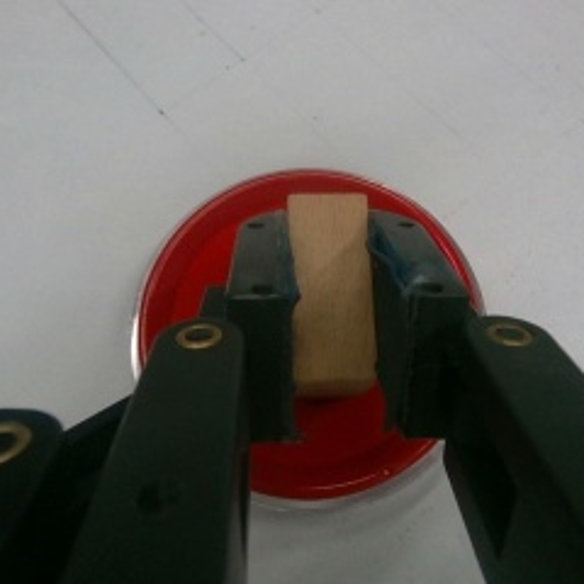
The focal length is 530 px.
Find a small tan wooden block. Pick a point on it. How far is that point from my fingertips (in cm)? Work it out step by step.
Where the fingertips would meet: at (322, 269), depth ≈ 10.8 cm
Small tan wooden block: at (332, 317), depth ≈ 10.1 cm
Forward = object depth - fingertip depth = 10.1 - 10.8 = -0.7 cm
Right of the fingertips ≈ 0.2 cm
Down from the fingertips ≈ 0.9 cm
Straight-line distance = √(forward² + right² + down²) = √((-0.7)² + 0.2² + 0.9²) = 1.2 cm
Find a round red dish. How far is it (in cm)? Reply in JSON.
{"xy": [346, 456], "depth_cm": 11.0}
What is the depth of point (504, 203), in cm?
14.4
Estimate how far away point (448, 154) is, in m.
0.149
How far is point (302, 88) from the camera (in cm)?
15.9
